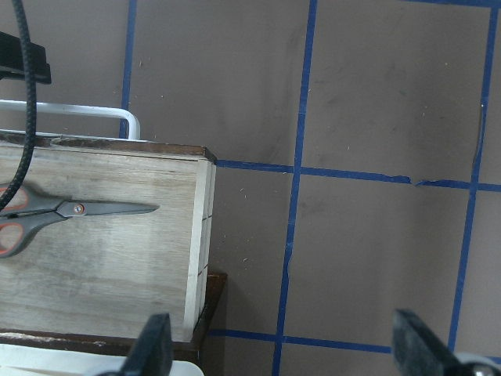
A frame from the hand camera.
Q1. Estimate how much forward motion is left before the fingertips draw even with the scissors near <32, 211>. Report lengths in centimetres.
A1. 23 centimetres

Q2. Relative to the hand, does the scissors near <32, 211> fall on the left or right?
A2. left

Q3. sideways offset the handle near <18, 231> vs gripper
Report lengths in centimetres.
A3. left by 27 centimetres

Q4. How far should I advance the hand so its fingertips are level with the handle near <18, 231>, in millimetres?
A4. 229 millimetres

